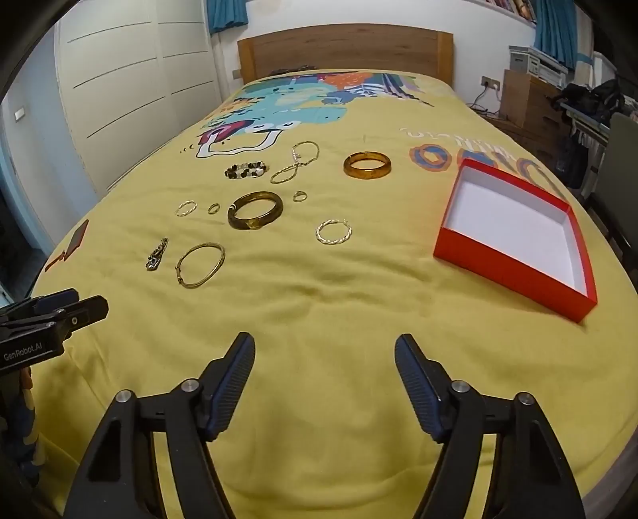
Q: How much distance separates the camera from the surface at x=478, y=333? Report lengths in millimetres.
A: 172 millimetres
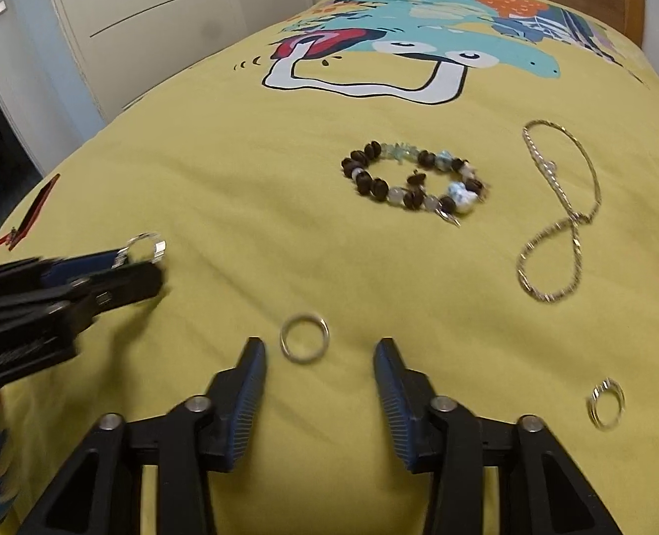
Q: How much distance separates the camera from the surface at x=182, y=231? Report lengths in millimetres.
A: 172 millimetres
